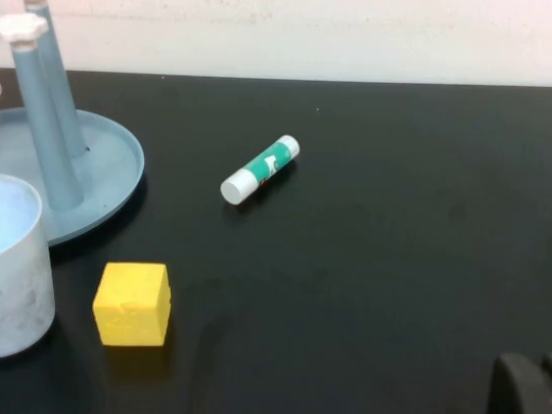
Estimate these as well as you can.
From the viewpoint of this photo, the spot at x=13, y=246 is 0.286 m away.
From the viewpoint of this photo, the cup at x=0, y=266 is 0.285 m away.
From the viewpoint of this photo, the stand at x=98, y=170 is 0.440 m away.
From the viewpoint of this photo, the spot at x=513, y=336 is 0.338 m away.
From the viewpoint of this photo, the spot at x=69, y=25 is 0.548 m away.
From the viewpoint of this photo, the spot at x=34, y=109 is 0.374 m away.
